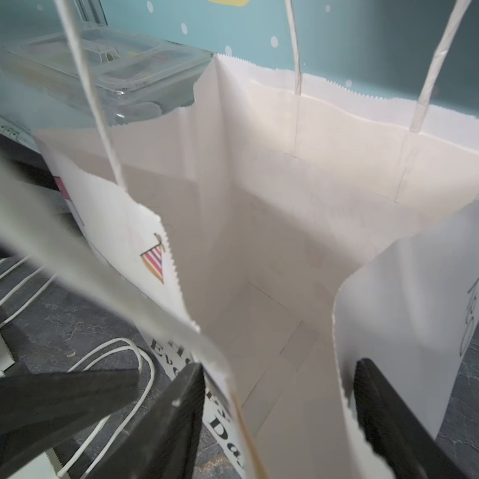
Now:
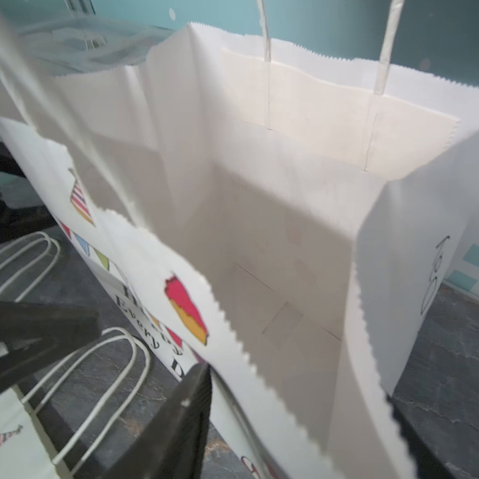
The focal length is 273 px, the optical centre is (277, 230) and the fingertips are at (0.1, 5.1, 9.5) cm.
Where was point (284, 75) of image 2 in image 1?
[314, 108]
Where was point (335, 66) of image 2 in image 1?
[370, 103]
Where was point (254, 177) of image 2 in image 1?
[275, 200]
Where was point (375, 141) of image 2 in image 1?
[408, 175]
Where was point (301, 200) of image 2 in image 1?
[324, 224]
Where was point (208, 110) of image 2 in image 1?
[230, 135]
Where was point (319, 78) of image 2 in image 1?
[352, 113]
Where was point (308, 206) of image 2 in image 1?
[332, 231]
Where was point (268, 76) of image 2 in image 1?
[297, 107]
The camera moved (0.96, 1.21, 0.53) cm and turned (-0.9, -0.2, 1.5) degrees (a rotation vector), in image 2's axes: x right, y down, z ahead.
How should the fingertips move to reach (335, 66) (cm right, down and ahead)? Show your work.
Same point in image 1: (370, 103)
Lens distortion: small, but non-square pixels can throw off triangulation
Depth ≈ 15.3 cm
Right of the camera ≈ 3.3 cm
Down from the camera ≈ -8.6 cm
Offset = (right, down, depth) − fingertips = (3.3, -8.6, 15.3) − (0.1, 5.1, 9.5) = (3.2, -13.7, 5.8) cm
Between the fingers? no
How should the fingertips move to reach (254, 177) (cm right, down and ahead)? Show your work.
Same point in image 1: (275, 200)
Lens distortion: small, but non-square pixels can throw off triangulation
Depth ≈ 23.2 cm
Right of the camera ≈ -1.9 cm
Down from the camera ≈ -4.2 cm
Offset = (right, down, depth) − fingertips = (-1.9, -4.2, 23.2) − (0.1, 5.1, 9.5) = (-2.0, -9.3, 13.7) cm
Between the fingers? no
